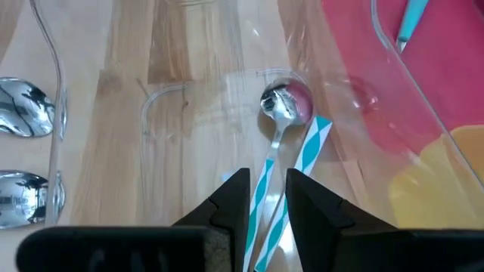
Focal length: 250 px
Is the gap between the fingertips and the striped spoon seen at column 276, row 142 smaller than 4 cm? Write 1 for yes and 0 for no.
0
